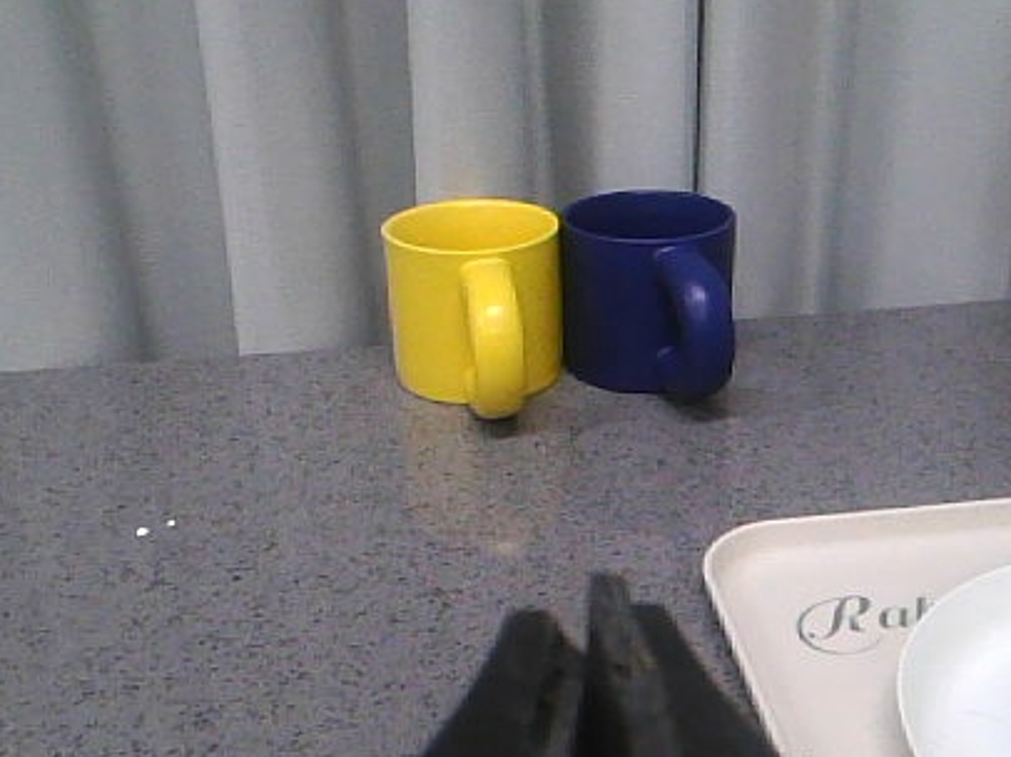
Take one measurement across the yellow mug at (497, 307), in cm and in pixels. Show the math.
Physical size ≈ 8.4 cm
Edges: (390, 312), (559, 305)
Apparent size = sqrt((559 - 390)^2 + (312 - 305)^2) = 169 px
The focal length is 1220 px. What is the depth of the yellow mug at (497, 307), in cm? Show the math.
Depth = focal length * physical size / apparent size = 1220 * 8.4 / 169 = 60.6 cm
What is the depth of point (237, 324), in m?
0.671
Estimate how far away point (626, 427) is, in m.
0.581
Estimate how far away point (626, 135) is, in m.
0.647
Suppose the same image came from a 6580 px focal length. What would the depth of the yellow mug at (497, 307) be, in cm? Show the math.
Depth = focal length * physical size / apparent size = 6580 * 8.4 / 169 = 327.1 cm
